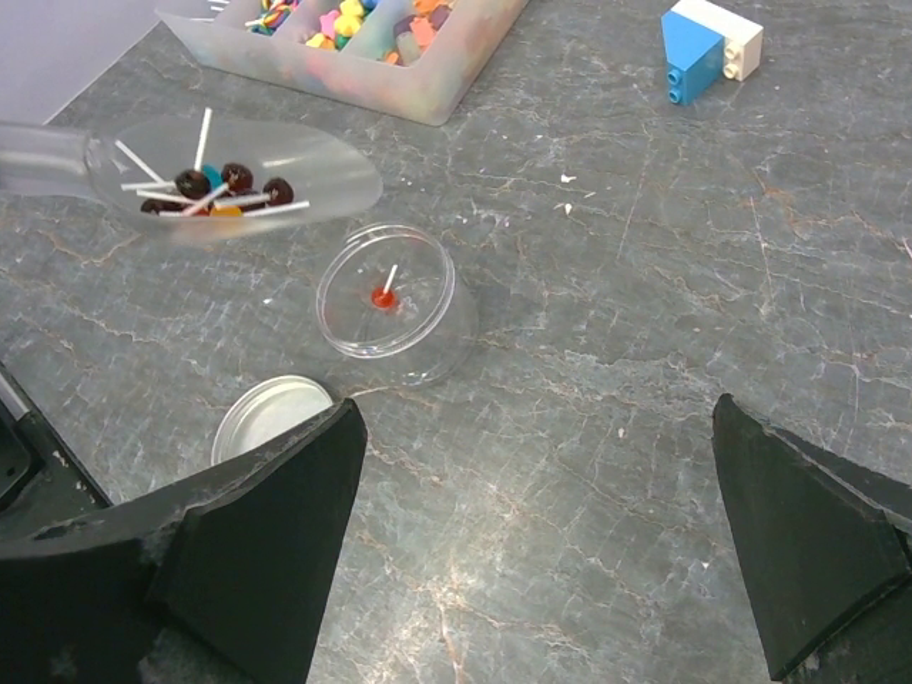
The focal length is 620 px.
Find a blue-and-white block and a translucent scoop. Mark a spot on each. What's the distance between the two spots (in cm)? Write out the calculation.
Blue-and-white block: at (690, 42), depth: about 40.6 cm
Translucent scoop: at (27, 160), depth: about 24.8 cm
Offset in the image plane: about 33.1 cm
Depth offset = 40.6 - 24.8 = 15.8 cm
Total distance = sqrt(offset in the image plane^2 + depth offset^2) = sqrt(33.1^2 + 15.8^2) = 36.7 cm
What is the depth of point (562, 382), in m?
0.360
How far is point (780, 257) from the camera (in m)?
0.362
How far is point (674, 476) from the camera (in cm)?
32.3
